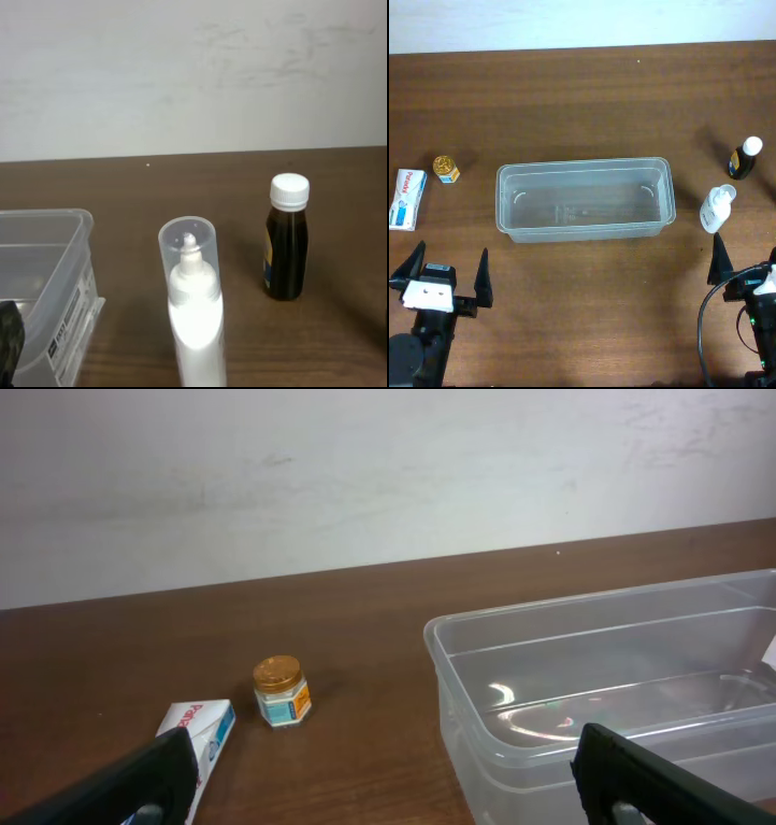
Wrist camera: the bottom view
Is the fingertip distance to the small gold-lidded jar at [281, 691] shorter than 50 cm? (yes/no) yes
